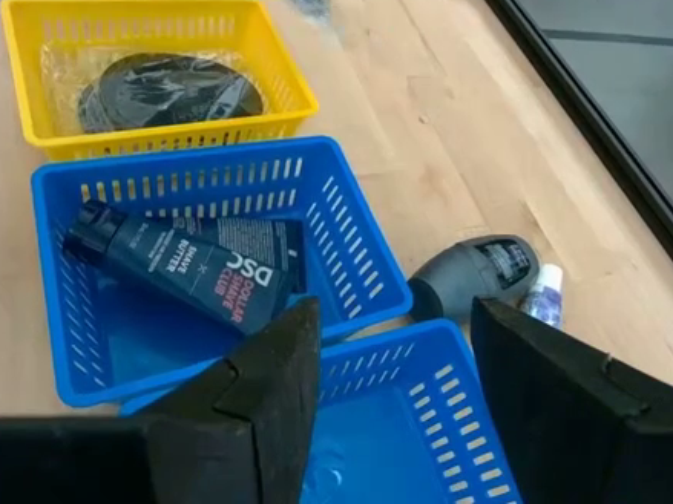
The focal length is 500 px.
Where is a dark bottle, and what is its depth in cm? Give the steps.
Position in the image: (146, 252)
Opposite edges: (165, 292), (189, 236)
Span in the image = sqrt((189 - 165)^2 + (292 - 236)^2) = 61 px
Actual span ≈ 2.8 cm
Depth = focal length * actual span / span in the image = 500 * 2.8 / 61 = 23.0 cm
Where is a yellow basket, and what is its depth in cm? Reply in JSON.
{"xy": [189, 23], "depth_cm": 32.9}
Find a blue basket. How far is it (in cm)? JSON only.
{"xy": [135, 343], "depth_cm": 24.3}
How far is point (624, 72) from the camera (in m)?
2.387
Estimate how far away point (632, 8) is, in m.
2.844
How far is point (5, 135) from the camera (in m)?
0.289
